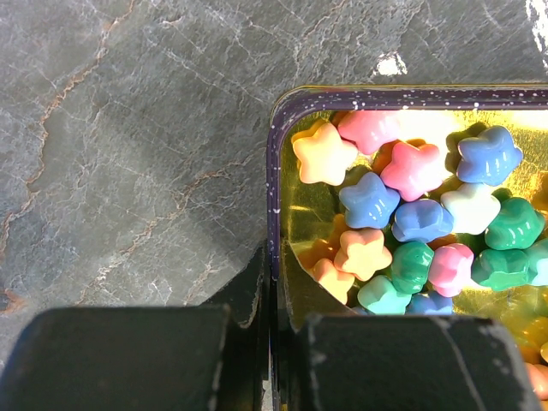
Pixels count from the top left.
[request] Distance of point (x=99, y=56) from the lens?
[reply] Around 12.5 centimetres.
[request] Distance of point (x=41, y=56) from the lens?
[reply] Around 12.4 centimetres.
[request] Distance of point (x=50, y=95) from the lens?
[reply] Around 13.0 centimetres.
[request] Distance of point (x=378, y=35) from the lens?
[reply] Around 12.4 centimetres.
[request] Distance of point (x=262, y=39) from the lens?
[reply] Around 12.4 centimetres.
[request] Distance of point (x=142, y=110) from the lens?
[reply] Around 13.3 centimetres.
